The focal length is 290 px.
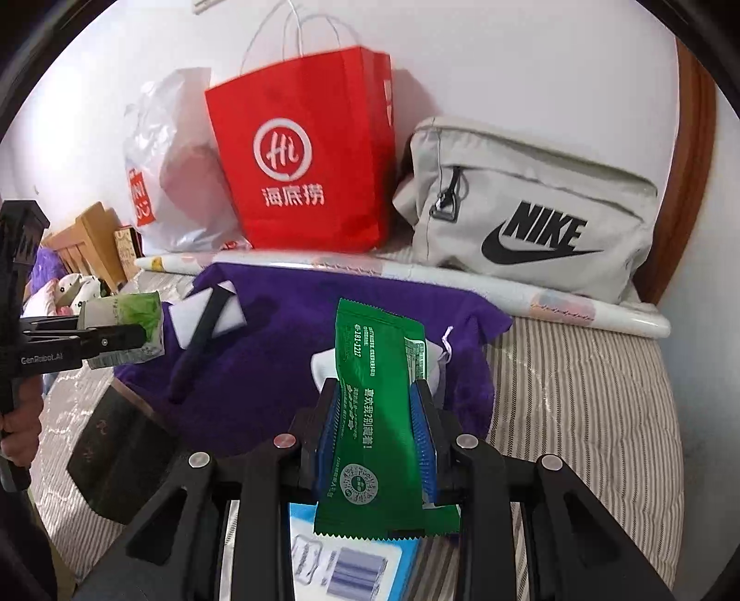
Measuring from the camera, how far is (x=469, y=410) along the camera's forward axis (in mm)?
185

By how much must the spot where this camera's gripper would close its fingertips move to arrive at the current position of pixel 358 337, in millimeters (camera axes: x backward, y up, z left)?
(-2, 26, 9)

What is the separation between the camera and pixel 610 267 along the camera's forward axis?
24.0cm

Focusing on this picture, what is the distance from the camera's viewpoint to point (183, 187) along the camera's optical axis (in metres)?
0.326

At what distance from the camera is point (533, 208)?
0.248m

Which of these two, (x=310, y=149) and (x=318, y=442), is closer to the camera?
(x=318, y=442)

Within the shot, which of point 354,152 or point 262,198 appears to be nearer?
point 354,152

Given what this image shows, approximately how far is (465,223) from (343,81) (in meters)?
0.207

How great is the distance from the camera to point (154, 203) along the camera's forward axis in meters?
0.316

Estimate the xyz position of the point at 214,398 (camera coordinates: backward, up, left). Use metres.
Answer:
(-0.237, -0.081, 0.158)

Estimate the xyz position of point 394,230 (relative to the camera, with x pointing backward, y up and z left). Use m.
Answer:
(-0.394, 0.121, -0.027)

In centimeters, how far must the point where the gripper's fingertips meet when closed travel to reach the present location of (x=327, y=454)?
5.2

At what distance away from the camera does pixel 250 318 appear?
1.017 ft

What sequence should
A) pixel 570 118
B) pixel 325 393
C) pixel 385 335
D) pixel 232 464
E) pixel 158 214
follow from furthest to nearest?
pixel 158 214, pixel 570 118, pixel 385 335, pixel 325 393, pixel 232 464

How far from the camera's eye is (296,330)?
294 millimetres

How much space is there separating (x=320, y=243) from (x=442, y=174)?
0.626 ft

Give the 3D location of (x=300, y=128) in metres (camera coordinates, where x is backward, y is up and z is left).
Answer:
(-0.271, 0.217, 0.088)

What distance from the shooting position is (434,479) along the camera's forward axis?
66 millimetres

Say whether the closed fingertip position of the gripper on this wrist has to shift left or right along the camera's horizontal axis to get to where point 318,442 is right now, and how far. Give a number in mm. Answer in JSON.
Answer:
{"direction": "left", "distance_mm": 18}

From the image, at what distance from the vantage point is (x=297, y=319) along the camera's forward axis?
30.4 centimetres

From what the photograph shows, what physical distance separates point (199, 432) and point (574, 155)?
0.462 m

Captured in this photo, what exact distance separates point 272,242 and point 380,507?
40.7cm

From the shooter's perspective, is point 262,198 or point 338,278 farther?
point 262,198

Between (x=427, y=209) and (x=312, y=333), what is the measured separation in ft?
0.620

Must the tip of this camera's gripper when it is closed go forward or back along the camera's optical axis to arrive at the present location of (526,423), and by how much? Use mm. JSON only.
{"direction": "forward", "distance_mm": 80}

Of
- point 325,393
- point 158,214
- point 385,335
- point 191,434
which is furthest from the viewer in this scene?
point 158,214

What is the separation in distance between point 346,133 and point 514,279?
0.247m
